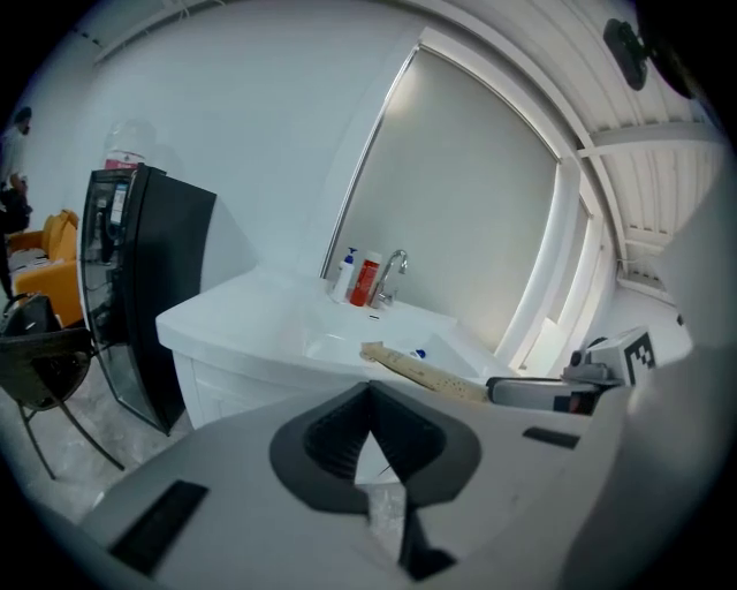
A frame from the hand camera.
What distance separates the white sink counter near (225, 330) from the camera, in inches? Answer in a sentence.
The distance from the camera to the white sink counter near (225, 330) is 10.1 inches.
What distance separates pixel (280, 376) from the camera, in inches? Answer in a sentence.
The distance from the camera to pixel (280, 376) is 10.0 inches.
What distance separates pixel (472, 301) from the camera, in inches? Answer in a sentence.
The distance from the camera to pixel (472, 301) is 43.6 inches.
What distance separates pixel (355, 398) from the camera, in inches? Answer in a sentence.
The distance from the camera to pixel (355, 398) is 3.5 inches.
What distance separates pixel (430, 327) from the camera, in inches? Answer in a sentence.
The distance from the camera to pixel (430, 327) is 30.6 inches.
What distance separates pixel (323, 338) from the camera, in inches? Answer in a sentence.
The distance from the camera to pixel (323, 338) is 24.7 inches.
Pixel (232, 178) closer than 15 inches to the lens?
no
